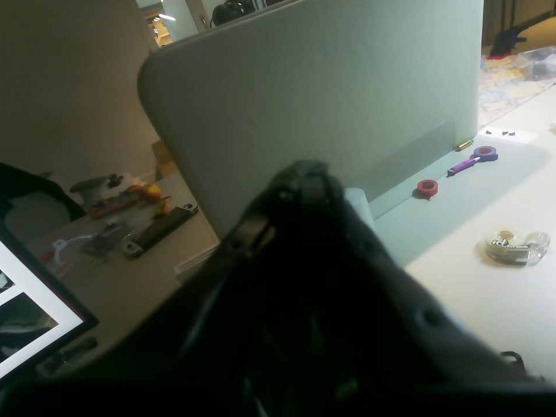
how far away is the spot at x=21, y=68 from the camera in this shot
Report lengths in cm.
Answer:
Approx. 251.4 centimetres.
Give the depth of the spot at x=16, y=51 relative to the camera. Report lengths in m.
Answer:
Approx. 2.474 metres.
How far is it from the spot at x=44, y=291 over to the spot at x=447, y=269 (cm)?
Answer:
Approx. 62.1 centimetres.
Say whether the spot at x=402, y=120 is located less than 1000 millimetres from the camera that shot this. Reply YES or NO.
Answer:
YES.
